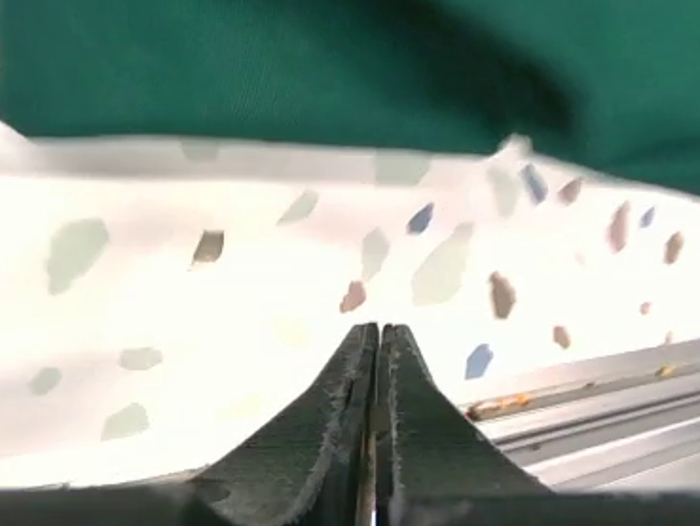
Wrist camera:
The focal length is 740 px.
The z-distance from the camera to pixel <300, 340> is 22.9 centimeters.
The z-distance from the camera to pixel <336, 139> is 16.0 centimeters.
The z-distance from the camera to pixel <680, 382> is 33.0 centimeters.
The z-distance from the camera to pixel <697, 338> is 33.2 centimeters.
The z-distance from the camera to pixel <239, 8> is 14.4 centimeters.
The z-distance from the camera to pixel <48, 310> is 19.3 centimeters.
